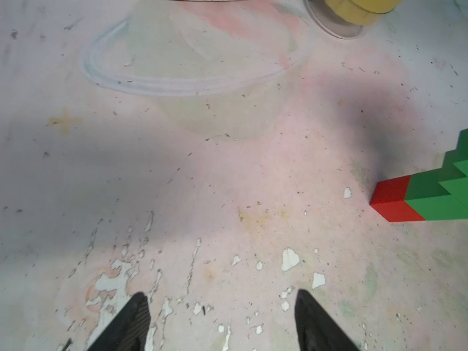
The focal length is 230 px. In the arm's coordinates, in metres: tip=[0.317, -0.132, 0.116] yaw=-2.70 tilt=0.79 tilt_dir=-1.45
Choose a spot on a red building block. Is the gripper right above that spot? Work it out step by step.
Red building block: at (389, 203)
Where the gripper would land: (183, 262)
Offset right in the image ~ 0.211 m
Offset up in the image ~ 0.048 m
Image right, in the arm's axes = (cos(yaw), sin(yaw)) = (cos(-2.70), sin(-2.70)) = (-0.904, -0.427)
Image up, in the arm's axes = (-sin(yaw), cos(yaw)) = (0.427, -0.904)
Move = offset right * image right + offset up * image up = 0.211 * (-0.904, -0.427) + 0.048 * (0.427, -0.904) = (-0.170, -0.133) m
Target = tip + move = (0.317, -0.132) + (-0.170, -0.133) = (0.147, -0.265) m
Distance to move = sqrt((-0.170)**2 + (-0.133)**2) = 0.216 m
Lined up (within 0.02 m)? 0.216 >= 0.02, so no
